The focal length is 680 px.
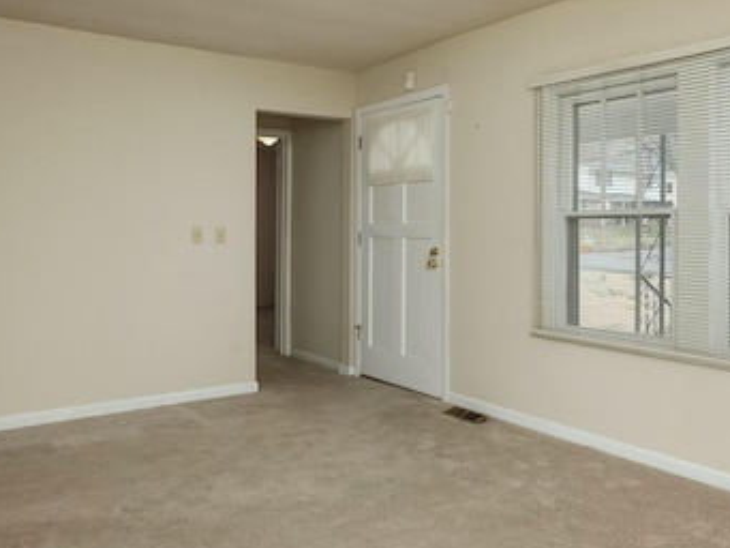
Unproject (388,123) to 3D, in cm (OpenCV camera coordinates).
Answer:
(17, -113, 500)

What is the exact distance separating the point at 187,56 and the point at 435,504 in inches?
128

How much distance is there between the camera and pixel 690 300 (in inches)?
130

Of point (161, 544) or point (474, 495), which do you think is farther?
point (474, 495)

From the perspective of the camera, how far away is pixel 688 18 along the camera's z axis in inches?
126

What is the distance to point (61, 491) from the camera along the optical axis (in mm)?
3042

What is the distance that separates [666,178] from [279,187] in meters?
3.71

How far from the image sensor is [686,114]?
324cm

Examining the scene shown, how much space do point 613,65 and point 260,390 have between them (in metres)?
3.13

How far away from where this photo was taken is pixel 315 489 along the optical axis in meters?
3.12

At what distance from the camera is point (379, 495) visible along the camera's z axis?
3.07 m

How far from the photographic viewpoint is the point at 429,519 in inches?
112

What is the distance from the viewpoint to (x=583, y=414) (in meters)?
3.79

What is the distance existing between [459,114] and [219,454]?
2.56 meters

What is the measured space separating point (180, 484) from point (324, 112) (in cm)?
306

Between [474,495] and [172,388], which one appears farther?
[172,388]

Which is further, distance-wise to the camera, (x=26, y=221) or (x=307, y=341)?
(x=307, y=341)

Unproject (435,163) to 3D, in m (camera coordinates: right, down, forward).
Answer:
(0.47, -0.75, 4.59)

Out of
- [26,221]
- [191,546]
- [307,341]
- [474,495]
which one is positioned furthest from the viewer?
[307,341]

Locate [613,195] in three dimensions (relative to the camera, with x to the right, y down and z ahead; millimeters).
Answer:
(1304, -420, 3638)

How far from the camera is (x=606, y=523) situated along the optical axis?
9.30 ft

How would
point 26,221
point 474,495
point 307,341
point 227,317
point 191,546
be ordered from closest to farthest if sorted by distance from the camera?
point 191,546 < point 474,495 < point 26,221 < point 227,317 < point 307,341

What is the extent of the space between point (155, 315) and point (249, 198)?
1.05m
